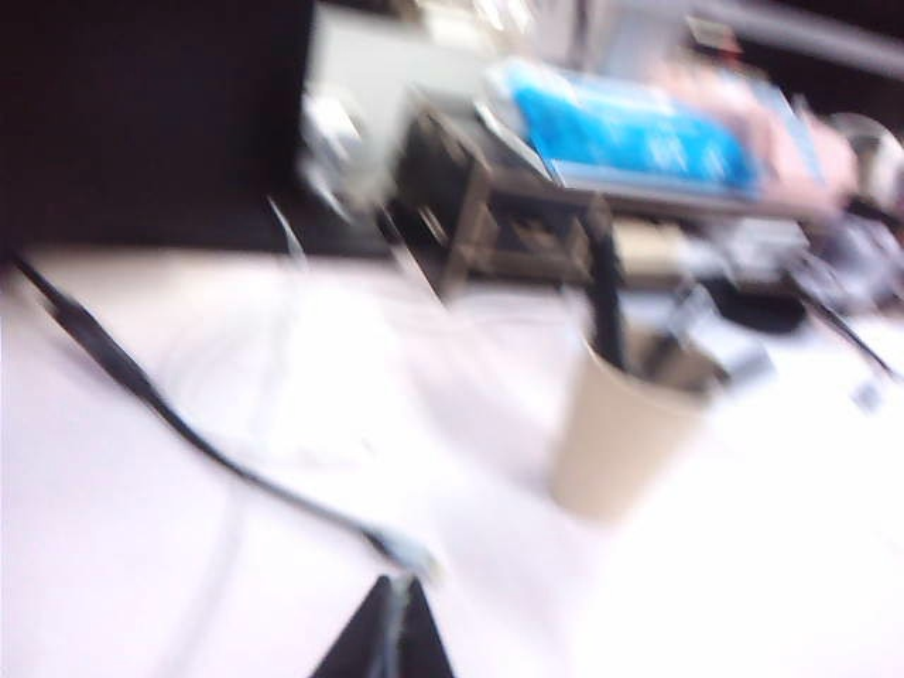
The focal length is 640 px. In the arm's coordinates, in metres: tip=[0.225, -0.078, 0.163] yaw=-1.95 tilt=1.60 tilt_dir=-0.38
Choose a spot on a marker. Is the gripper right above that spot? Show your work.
Marker: at (609, 288)
Spot straight below the gripper: below the image
Gap right in the image ~ 0.086 m
Gap up in the image ~ 0.220 m
Image right, in the arm's axes = (cos(yaw), sin(yaw)) = (cos(-1.95), sin(-1.95)) = (-0.370, -0.929)
Image up, in the arm's axes = (-sin(yaw), cos(yaw)) = (0.929, -0.370)
Move = gap right * image right + gap up * image up = 0.086 * (-0.370, -0.929) + 0.220 * (0.929, -0.370) = (0.173, -0.161) m
New position = tip + move = (0.225, -0.078) + (0.173, -0.161) = (0.398, -0.239) m
Distance to move = sqrt(0.173**2 + (-0.161)**2) = 0.236 m
Lined up (within 0.02 m)? 0.236 >= 0.02, so no
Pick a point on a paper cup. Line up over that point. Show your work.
Paper cup: at (622, 438)
Spot straight below the gripper: below the image
Gap right in the image ~ 0.102 m
Gap up in the image ~ 0.176 m
Image right, in the arm's axes = (cos(yaw), sin(yaw)) = (cos(-1.95), sin(-1.95)) = (-0.370, -0.929)
Image up, in the arm's axes = (-sin(yaw), cos(yaw)) = (0.929, -0.370)
Move = gap right * image right + gap up * image up = 0.102 * (-0.370, -0.929) + 0.176 * (0.929, -0.370) = (0.126, -0.160) m
New position = tip + move = (0.225, -0.078) + (0.126, -0.160) = (0.351, -0.238) m
Distance to move = sqrt(0.126**2 + (-0.160)**2) = 0.204 m
Lined up before moving (within 0.02 m)? 0.204 >= 0.02, so no
